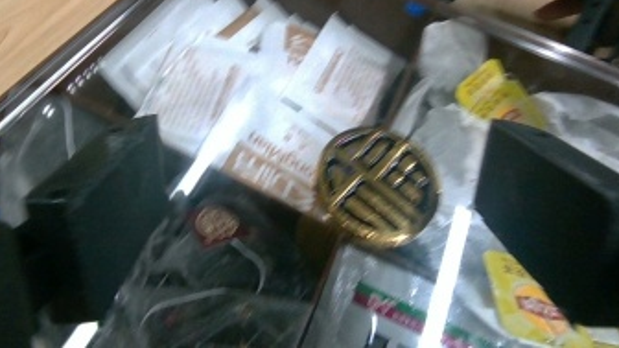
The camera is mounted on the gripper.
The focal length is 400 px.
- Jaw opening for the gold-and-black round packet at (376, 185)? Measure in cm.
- 3.1 centimeters
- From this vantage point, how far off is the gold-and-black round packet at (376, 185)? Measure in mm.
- The depth is 102 millimeters.
